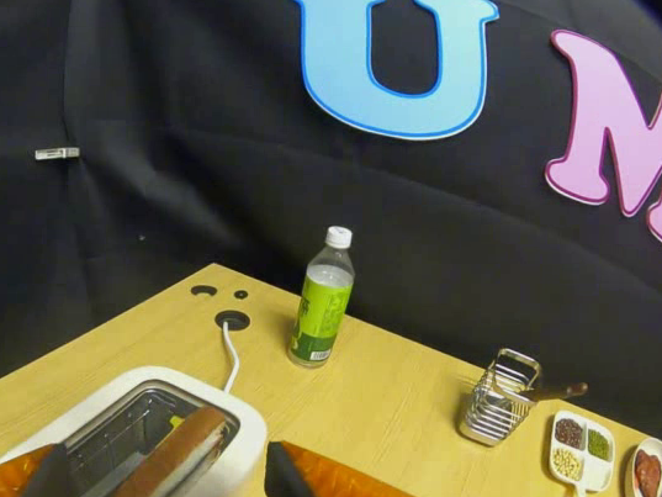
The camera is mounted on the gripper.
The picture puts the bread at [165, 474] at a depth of 14.3 cm.
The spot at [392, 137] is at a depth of 63.7 cm.
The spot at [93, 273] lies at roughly 82.3 cm from the camera.
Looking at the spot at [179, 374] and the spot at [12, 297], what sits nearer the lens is the spot at [179, 374].
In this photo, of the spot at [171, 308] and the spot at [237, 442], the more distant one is the spot at [171, 308].
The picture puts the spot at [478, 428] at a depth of 46.6 cm.
